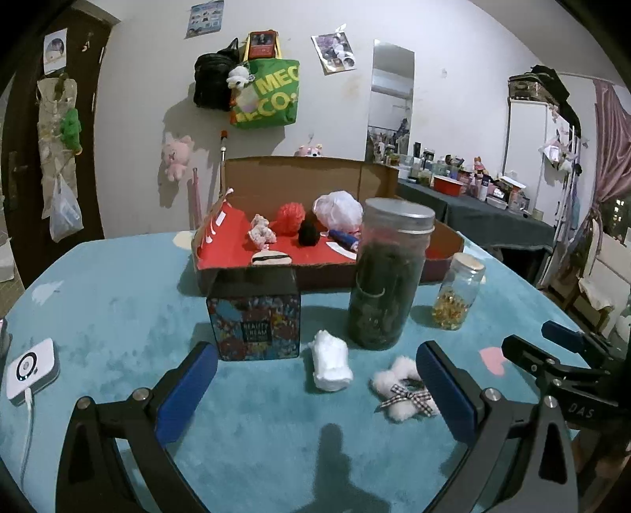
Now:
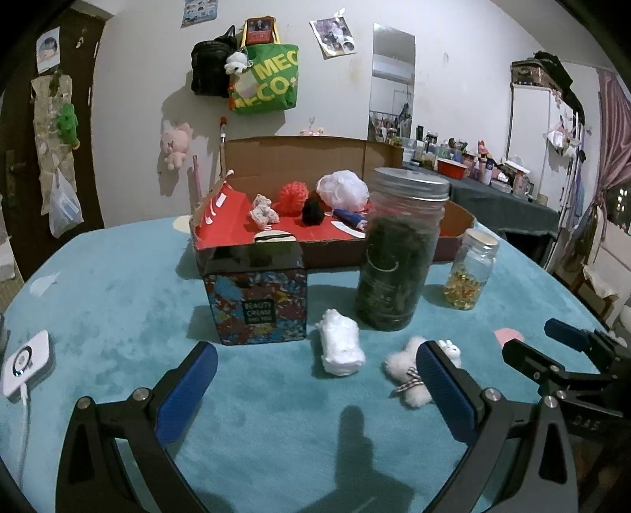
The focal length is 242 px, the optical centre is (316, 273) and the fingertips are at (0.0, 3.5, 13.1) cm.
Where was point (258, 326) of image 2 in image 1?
[255, 344]
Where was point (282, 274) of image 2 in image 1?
[278, 298]
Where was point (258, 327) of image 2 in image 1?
[255, 345]
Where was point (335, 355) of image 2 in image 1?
[325, 372]
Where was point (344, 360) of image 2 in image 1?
[333, 378]
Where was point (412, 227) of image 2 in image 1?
[399, 255]
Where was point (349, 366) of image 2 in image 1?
[338, 383]
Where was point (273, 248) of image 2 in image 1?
[269, 272]
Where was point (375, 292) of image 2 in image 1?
[364, 315]
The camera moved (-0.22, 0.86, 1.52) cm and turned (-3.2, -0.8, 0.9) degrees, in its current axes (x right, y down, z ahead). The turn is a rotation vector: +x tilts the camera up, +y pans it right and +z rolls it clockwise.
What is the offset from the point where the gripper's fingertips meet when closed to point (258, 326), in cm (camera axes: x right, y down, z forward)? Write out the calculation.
In image 1: (255, 344)
Lens distortion: small
With the camera's turn undone = (255, 344) rotated by (3.2, 0.8, -0.9) degrees = (260, 330)
Disparity in y = 330 - 326 = 4 px, too small to triangulate
Estimated depth ≈ 17.0 cm
Right of the camera = (x - centre x) · depth / focal length = (258 - 316) · 17.0 / 242 = -4.1 cm
Down from the camera = (y - centre y) · depth / focal length = (326 - 273) · 17.0 / 242 = 3.7 cm
Offset = (right, down, depth) - fingertips = (-4.1, 3.7, 17.0) - (0.0, 3.5, 13.1) = (-4.1, 0.2, 3.9) cm
Between the fingers? no
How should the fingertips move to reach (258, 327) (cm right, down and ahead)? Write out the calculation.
In image 1: (255, 345)
Lens distortion: small
With the camera's turn undone = (255, 345) rotated by (3.2, 0.8, -0.9) degrees = (260, 331)
Disparity in y = 331 - 327 = 4 px, too small to triangulate
Estimated depth ≈ 17.1 cm
Right of the camera = (x - centre x) · depth / focal length = (258 - 316) · 17.1 / 242 = -4.1 cm
Down from the camera = (y - centre y) · depth / focal length = (327 - 273) · 17.1 / 242 = 3.8 cm
Offset = (right, down, depth) - fingertips = (-4.1, 3.8, 17.1) - (0.0, 3.5, 13.1) = (-4.1, 0.3, 4.0) cm
Between the fingers? no
